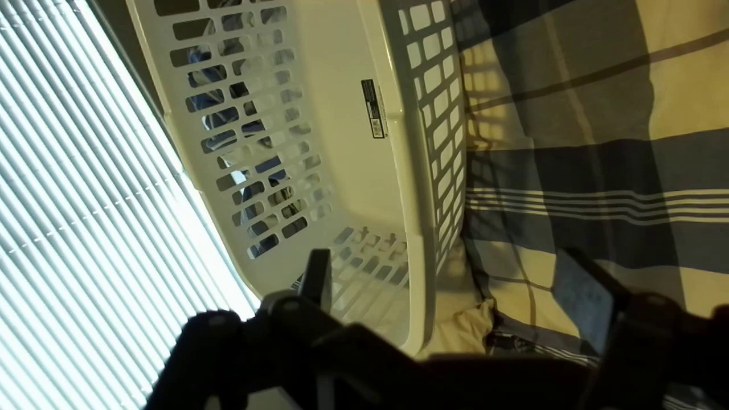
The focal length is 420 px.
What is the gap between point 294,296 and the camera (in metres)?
0.117

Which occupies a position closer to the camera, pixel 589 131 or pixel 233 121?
pixel 589 131

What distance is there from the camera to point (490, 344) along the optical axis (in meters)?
0.791

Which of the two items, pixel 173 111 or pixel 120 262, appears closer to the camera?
pixel 173 111

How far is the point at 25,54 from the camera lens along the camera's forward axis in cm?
158.0

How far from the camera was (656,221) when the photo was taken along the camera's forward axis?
18.52 inches

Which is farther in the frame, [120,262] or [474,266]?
[120,262]

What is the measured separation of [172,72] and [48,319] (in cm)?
159.1

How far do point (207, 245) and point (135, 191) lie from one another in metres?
0.397

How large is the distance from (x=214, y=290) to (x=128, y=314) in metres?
0.372

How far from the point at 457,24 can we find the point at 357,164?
331 mm

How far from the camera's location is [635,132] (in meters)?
0.440

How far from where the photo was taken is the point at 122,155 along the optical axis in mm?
1796

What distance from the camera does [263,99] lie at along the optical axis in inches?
29.36

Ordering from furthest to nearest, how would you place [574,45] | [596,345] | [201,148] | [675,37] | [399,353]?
[201,148]
[574,45]
[675,37]
[596,345]
[399,353]

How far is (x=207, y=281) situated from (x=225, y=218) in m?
1.463

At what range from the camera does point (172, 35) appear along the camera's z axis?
591 millimetres

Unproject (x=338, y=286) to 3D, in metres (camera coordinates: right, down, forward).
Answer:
(-0.053, 0.147, 0.777)

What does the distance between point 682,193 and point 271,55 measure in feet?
2.117

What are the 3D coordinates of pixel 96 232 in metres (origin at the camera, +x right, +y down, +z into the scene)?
(-1.136, 0.104, 1.758)

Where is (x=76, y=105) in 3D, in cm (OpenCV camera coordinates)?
(-116.7, -40.8, 167.9)

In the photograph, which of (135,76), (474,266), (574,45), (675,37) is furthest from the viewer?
(135,76)
